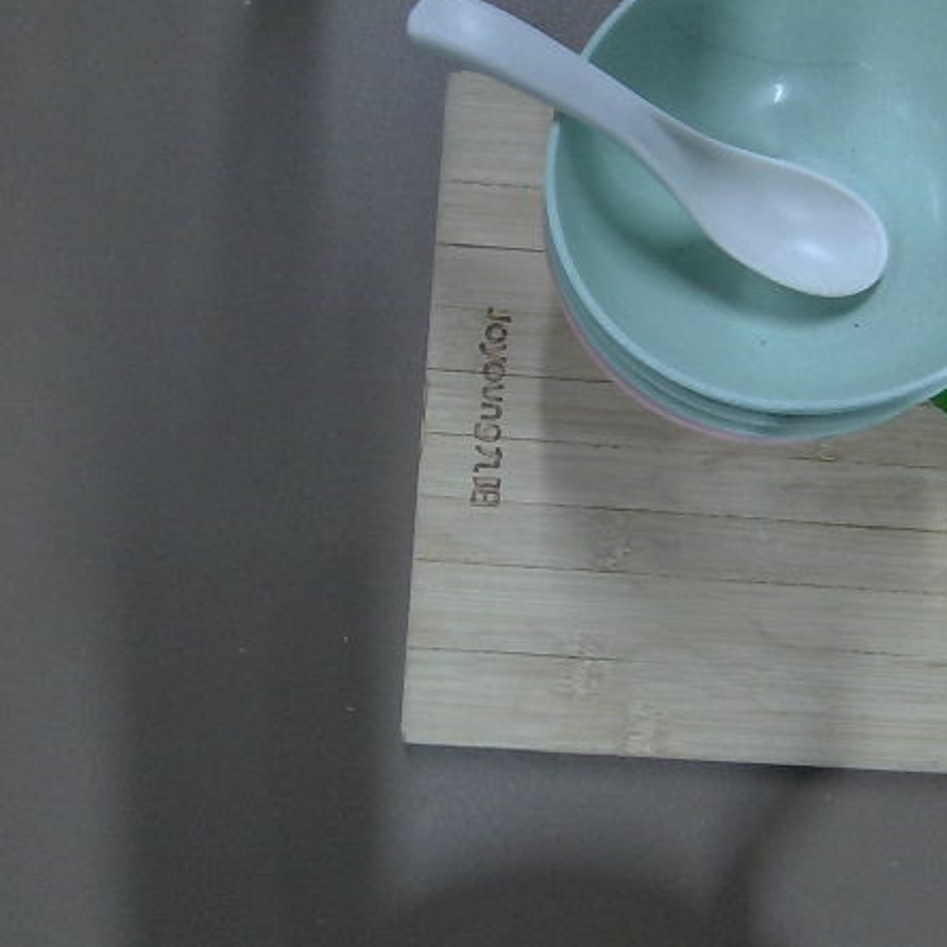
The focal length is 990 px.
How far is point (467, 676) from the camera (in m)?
0.351
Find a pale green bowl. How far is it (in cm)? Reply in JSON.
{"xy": [881, 63], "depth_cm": 28.8}
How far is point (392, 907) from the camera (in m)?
0.356
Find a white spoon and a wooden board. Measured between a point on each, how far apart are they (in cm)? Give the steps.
White spoon: at (783, 219), depth ≈ 29.3 cm
Wooden board: at (640, 586), depth ≈ 35.4 cm
Gap across the image ≈ 12.3 cm
Depth gap = 35.4 - 29.3 = 6.1 cm
Distance = √(gap across the image² + depth gap²) = √(12.3² + 6.1²) = 13.7 cm
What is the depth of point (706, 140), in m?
0.283
